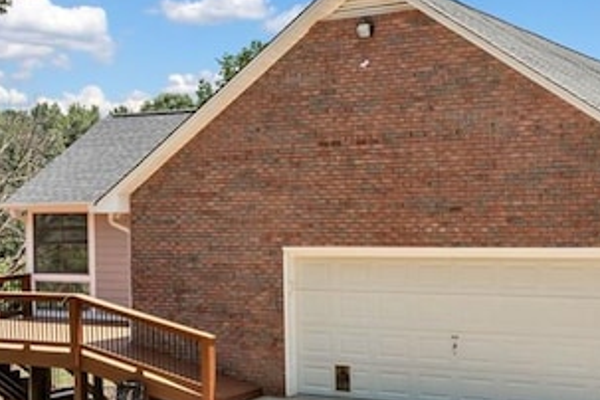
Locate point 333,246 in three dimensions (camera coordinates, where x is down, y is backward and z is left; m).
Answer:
(0.67, -12.77, -0.49)

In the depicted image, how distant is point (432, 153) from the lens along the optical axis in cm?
1191

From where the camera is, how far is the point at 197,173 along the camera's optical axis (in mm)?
13983

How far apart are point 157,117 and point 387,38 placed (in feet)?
39.0

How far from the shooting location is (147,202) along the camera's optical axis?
1442 cm

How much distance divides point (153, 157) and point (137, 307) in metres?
2.43

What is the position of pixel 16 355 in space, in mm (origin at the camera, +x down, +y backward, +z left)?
(2302, -13303, 4155)

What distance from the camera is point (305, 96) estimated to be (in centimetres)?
1297

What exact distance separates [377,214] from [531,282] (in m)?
2.35

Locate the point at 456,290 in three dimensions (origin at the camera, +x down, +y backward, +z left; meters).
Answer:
(1.24, -12.03, -2.16)

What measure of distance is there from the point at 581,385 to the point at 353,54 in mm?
5484

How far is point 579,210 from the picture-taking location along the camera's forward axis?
10.8 meters

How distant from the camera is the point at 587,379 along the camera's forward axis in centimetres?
1104

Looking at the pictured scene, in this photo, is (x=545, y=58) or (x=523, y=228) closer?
(x=523, y=228)

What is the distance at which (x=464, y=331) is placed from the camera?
39.4 ft

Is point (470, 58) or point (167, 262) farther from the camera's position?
point (167, 262)

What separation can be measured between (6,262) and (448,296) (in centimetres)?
2130

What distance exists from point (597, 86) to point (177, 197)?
22.1 feet

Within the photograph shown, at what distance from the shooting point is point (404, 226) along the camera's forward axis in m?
12.1

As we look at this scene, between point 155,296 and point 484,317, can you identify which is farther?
point 155,296

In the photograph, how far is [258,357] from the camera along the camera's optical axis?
13406 mm
